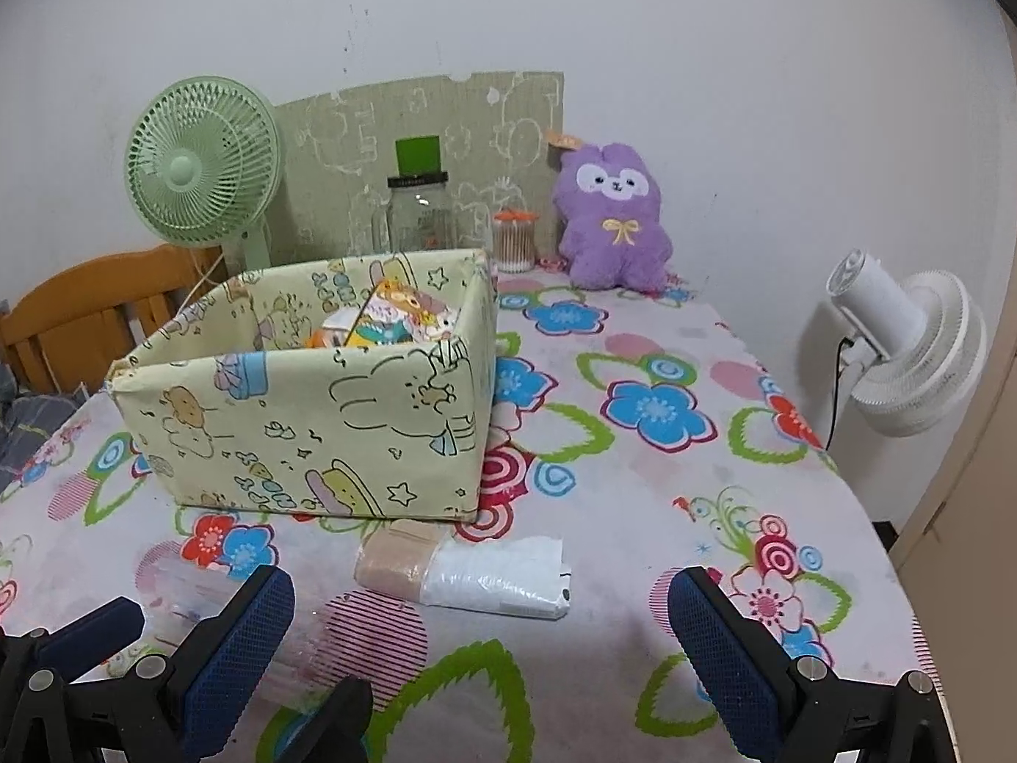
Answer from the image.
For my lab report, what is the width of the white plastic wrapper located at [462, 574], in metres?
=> Approximately 0.030 m
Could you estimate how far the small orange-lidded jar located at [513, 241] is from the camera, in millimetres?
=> Approximately 533 mm
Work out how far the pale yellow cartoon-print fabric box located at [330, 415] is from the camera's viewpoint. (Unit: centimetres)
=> Approximately 18.4 cm
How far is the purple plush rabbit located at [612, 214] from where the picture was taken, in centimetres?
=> Approximately 45.9 cm
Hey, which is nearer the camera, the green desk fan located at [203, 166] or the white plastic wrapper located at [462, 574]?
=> The white plastic wrapper
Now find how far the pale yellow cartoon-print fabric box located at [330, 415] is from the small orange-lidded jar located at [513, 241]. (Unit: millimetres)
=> Approximately 438 mm
